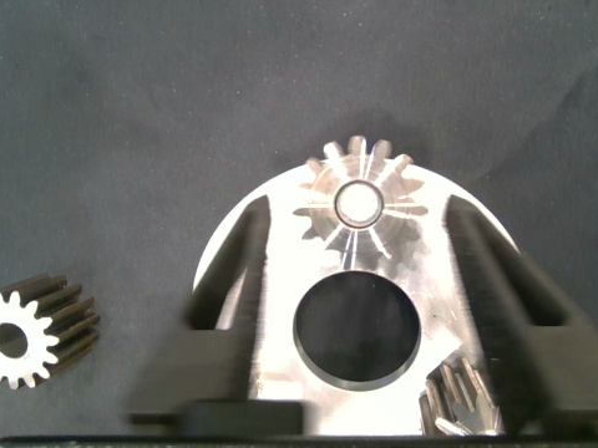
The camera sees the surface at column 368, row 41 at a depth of 5.9 inches.
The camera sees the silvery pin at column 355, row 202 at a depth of 4.6 inches.
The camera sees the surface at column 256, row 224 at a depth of 4.5 inches.
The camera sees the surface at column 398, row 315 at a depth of 6.3 inches.
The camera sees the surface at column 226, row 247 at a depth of 4.1 inches.
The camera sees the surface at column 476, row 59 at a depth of 5.7 inches.
